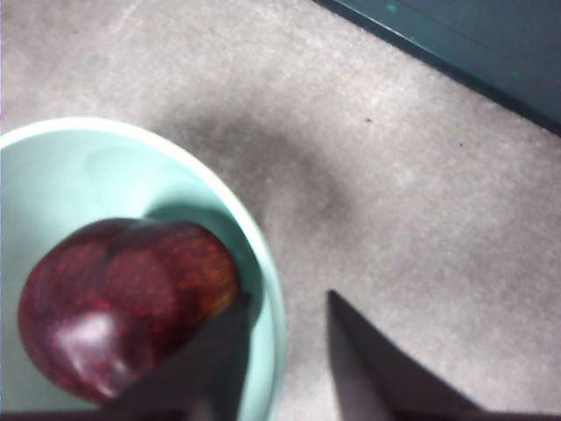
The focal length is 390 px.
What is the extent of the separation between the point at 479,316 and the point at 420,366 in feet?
0.253

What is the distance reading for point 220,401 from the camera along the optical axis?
0.282 ft

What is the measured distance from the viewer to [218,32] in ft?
0.523

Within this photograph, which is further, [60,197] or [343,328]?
[60,197]

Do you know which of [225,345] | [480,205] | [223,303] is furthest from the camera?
[480,205]

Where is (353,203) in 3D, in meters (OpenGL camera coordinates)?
(0.025, 0.002, -0.151)

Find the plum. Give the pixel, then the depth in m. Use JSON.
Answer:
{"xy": [123, 308], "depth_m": 0.101}

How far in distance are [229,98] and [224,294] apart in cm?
7.9

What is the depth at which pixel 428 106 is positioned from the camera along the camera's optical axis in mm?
146

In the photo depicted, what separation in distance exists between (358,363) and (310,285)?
7.0 centimetres

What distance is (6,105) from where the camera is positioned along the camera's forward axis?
0.579 feet

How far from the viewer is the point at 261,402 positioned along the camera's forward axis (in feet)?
0.378

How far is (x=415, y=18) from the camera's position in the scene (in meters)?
0.141

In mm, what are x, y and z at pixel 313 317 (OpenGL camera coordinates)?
(10, -42, -154)

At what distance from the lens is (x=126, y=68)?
16.6 centimetres

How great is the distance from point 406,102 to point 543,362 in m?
0.105

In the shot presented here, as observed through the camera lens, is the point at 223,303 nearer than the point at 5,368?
Yes

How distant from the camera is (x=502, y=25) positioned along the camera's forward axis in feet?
0.453
